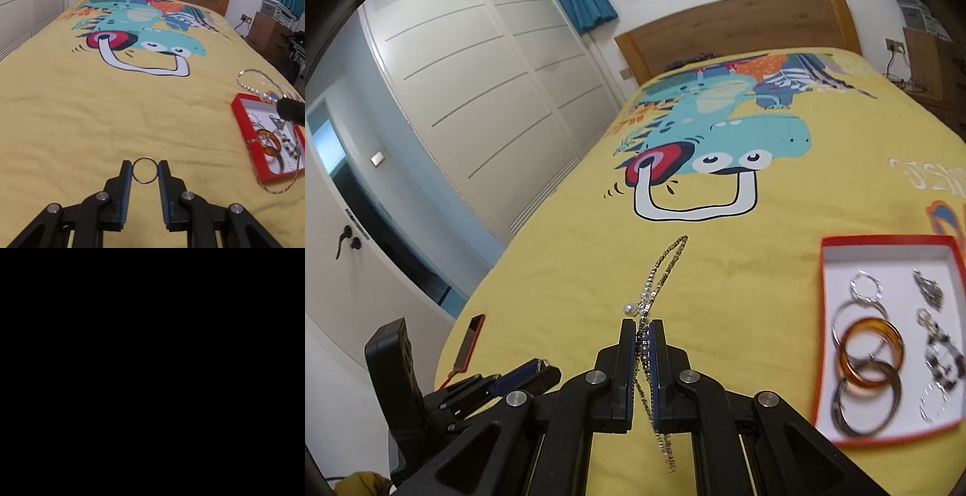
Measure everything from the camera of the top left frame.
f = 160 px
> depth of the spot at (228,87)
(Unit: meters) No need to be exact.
0.40m
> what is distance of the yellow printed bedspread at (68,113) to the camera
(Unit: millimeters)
270mm
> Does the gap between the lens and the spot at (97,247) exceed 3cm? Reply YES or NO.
YES
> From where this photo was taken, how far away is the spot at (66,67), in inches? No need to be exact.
14in
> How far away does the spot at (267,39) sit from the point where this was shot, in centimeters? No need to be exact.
131cm
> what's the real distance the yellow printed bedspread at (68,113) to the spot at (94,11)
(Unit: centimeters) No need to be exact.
93cm
